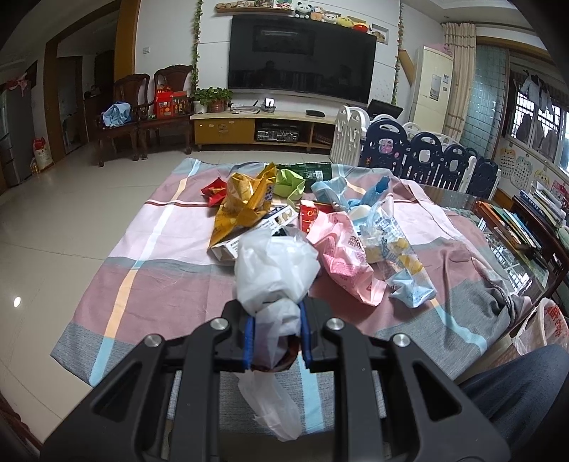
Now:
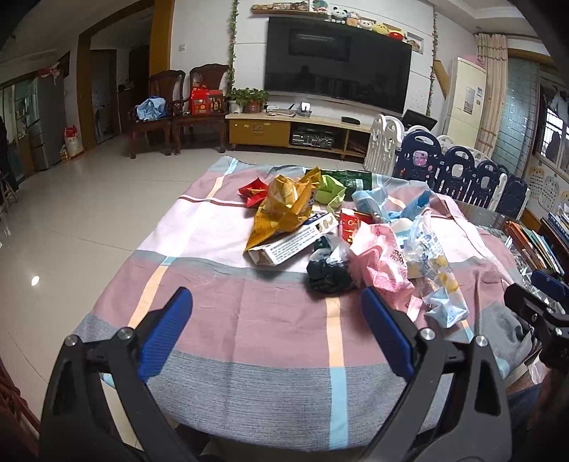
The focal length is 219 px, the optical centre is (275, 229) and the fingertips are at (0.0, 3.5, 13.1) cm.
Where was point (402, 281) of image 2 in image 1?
[359, 265]
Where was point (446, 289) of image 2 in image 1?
[409, 270]
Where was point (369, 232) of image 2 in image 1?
[327, 221]
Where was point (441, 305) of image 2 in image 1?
[404, 286]
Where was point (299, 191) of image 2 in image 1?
[255, 186]
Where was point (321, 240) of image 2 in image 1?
[279, 232]
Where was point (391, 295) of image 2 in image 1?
[350, 280]
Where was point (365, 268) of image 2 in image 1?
[322, 256]
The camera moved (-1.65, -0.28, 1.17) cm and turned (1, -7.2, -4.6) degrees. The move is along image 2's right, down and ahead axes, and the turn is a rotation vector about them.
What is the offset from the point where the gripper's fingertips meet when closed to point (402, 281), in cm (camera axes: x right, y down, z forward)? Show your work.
In image 1: (359, 265)
Lens distortion: too large to triangulate
Depth ≈ 18.0 cm
Right of the camera ≈ 12.1 cm
Down from the camera ≈ 5.0 cm
From the fingertips = (right, down, depth) − fingertips = (12.1, 5.0, 18.0) − (0.0, 3.5, 13.1) = (12.1, 1.5, 4.9) cm
Between the fingers? no
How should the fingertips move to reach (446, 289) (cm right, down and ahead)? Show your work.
In image 1: (409, 270)
Lens distortion: too large to triangulate
Depth ≈ 19.6 cm
Right of the camera ≈ 20.5 cm
Down from the camera ≈ 7.3 cm
From the fingertips = (right, down, depth) − fingertips = (20.5, 7.3, 19.6) − (0.0, 3.5, 13.1) = (20.5, 3.8, 6.5) cm
Between the fingers? no
